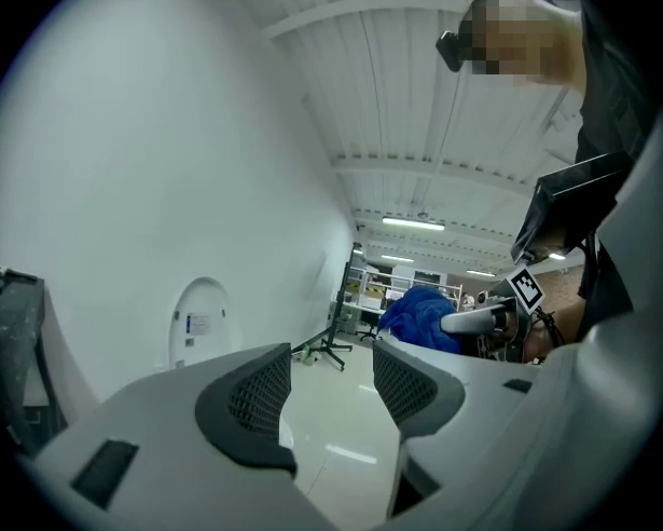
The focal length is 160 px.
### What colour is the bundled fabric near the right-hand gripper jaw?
Bright blue

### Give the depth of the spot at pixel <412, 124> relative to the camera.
Maybe 1.35 m.

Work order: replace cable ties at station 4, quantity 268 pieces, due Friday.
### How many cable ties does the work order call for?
268 pieces

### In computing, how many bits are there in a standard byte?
Eight bits

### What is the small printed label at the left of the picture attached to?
The label is on a white panel with a rounded top, next to the wall.

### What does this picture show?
A fisheye view past two gripper jaws shows a bright indoor workspace with a white wall, a bundle of cloth and a person at the right whose face is blurred out.

